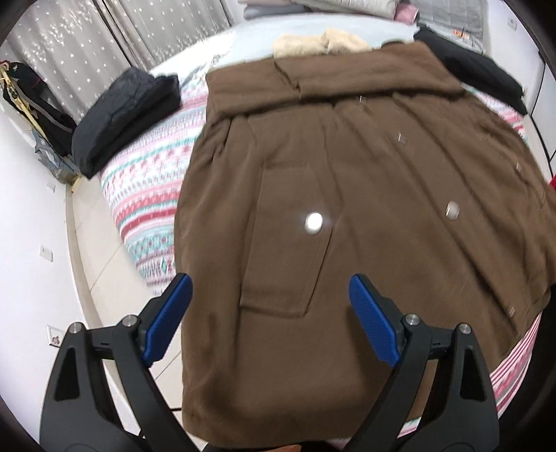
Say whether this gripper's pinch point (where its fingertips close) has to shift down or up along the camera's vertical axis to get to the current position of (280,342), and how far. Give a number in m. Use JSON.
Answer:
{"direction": "down", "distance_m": 0.051}

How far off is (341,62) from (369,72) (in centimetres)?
7.8

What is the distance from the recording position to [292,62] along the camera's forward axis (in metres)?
0.333

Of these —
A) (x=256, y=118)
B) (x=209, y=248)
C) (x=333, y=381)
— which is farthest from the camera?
(x=256, y=118)

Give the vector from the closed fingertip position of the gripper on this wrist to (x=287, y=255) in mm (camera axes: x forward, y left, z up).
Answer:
(36, -13, 9)

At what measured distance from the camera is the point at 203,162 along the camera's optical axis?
242 mm

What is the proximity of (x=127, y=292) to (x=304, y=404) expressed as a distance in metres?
0.894

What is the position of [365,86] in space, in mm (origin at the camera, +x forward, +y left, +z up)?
(261, -146, 213)

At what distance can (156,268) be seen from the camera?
0.217 metres

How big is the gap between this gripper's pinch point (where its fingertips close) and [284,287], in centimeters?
2.9

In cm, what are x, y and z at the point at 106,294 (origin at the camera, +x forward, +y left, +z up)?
(72.1, 76.3, -33.0)

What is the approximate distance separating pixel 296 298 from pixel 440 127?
11.04 inches

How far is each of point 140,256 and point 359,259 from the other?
24.9cm

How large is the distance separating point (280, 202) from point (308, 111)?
0.157 metres

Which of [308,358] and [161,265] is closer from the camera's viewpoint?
[308,358]

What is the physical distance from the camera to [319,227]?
0.568ft

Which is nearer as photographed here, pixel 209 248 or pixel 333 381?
pixel 333 381

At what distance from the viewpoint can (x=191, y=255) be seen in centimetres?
17.3

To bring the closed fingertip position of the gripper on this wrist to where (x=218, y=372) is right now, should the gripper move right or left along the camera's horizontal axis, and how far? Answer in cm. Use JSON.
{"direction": "left", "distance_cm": 3.9}

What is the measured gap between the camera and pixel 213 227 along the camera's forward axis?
18.6 centimetres

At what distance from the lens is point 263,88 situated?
0.322 meters

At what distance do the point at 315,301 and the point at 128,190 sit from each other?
1.025 feet

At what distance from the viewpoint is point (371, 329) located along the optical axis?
7.9cm

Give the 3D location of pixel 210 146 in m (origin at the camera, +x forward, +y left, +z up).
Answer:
(0.259, 0.082, 0.100)

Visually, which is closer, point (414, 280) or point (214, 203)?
point (414, 280)

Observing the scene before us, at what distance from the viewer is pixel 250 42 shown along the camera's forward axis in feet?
2.198

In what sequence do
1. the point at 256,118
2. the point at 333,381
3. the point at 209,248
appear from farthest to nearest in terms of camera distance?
the point at 256,118 → the point at 209,248 → the point at 333,381
